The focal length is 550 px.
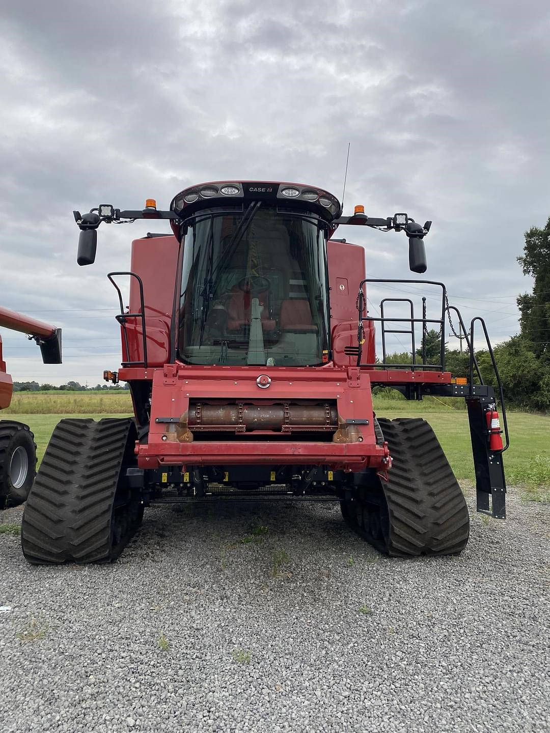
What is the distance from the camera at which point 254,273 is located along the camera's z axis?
5055 mm

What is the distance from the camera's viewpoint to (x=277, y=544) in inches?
204

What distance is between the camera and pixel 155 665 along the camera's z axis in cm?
290

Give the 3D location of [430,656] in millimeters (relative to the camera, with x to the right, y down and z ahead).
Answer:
(865, 1613, 3039)

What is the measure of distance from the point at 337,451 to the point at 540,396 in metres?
38.5

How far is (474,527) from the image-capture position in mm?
6230

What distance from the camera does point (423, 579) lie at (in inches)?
168

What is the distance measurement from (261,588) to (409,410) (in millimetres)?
30035

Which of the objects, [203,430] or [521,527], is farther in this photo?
[521,527]

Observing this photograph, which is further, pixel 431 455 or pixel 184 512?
pixel 184 512

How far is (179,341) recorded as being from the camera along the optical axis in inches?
200

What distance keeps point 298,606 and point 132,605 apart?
1129 mm

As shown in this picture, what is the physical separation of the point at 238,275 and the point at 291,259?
0.52m

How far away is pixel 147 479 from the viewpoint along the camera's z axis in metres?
4.80

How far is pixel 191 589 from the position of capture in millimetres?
4051

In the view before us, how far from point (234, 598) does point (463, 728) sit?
185 cm

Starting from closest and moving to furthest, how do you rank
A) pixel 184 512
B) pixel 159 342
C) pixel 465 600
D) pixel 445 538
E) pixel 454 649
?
pixel 454 649, pixel 465 600, pixel 445 538, pixel 159 342, pixel 184 512

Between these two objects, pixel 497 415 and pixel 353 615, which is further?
pixel 497 415

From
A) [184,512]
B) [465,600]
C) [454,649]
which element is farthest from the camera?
[184,512]

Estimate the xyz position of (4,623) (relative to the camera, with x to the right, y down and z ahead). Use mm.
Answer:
(-1695, 1615, 3428)

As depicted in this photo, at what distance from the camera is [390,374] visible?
193 inches

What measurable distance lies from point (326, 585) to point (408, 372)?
1.98 meters

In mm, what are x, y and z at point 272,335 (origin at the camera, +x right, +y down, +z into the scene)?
(-26, -286, 4996)
